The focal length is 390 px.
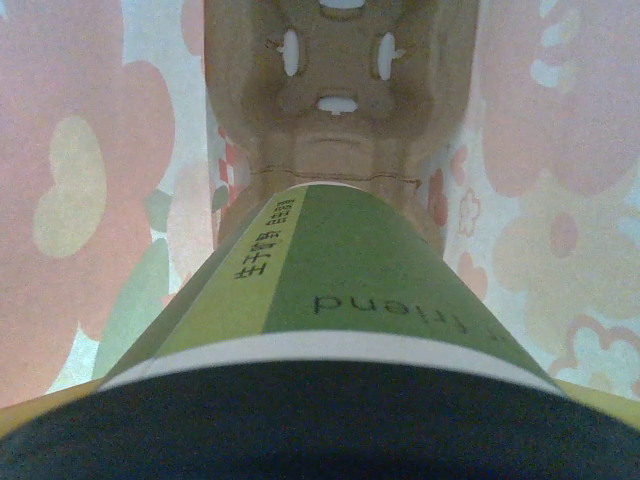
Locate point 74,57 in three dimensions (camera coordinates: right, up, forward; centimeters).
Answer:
(-12.2, 9.3, 19.7)

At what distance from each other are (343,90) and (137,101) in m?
0.13

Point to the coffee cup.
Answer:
(350,270)

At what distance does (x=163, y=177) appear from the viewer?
0.23 m

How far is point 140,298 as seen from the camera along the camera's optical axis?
25.0 centimetres

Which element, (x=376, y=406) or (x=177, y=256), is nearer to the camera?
(x=376, y=406)

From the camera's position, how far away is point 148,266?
0.814 feet

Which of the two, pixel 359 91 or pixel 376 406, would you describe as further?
pixel 359 91

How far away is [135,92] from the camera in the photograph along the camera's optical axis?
21.1 cm

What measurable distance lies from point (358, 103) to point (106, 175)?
0.16m

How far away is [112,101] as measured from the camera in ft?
0.69

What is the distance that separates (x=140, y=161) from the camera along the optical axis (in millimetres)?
227

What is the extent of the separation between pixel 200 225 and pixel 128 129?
0.219 feet

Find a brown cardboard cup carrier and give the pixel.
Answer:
(340, 60)

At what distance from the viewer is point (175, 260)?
0.25m

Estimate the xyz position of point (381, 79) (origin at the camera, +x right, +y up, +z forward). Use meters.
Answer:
(0.044, 0.107, 0.259)

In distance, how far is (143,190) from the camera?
23.4 cm

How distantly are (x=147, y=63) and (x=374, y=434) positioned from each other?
22.1 centimetres
